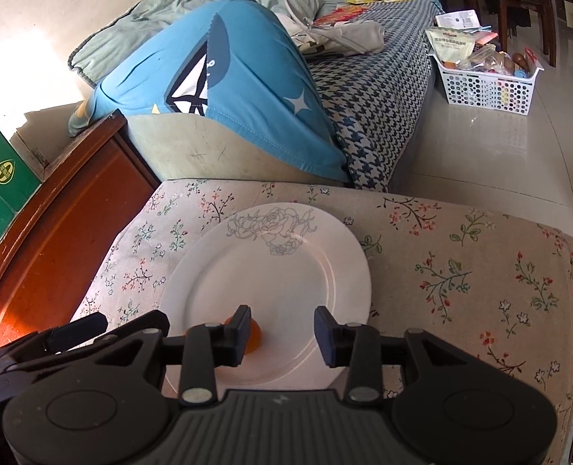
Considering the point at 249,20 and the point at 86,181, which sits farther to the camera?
the point at 86,181

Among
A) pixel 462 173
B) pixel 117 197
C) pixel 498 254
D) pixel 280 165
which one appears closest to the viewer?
pixel 498 254

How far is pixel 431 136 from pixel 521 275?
792 millimetres

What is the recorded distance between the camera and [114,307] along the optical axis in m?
0.32

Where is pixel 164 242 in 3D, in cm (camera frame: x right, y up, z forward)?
(-16.0, -1.2, 34.9)

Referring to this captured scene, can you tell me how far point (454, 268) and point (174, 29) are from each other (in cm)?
33.5

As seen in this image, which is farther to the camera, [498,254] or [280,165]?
[280,165]

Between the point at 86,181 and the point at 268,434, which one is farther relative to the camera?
the point at 86,181

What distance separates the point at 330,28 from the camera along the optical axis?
38.3 cm

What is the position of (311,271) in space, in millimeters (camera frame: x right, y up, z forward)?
(21, -32, 234)

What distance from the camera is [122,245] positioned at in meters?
0.39

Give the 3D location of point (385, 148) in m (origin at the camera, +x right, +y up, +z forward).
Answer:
(0.171, 0.146, 0.457)

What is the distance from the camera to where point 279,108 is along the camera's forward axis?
0.24m

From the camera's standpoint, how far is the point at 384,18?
70.9cm

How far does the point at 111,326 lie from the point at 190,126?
0.891 ft

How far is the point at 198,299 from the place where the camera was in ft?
0.86

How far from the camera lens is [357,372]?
0.213ft

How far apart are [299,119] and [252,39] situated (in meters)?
0.09

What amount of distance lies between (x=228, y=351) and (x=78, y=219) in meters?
0.40

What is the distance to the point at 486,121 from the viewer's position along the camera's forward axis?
77.2 cm

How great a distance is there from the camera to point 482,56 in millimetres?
653

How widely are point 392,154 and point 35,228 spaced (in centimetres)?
61.2

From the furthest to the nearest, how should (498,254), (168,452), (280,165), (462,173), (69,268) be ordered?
(462,173) > (69,268) > (280,165) > (498,254) > (168,452)
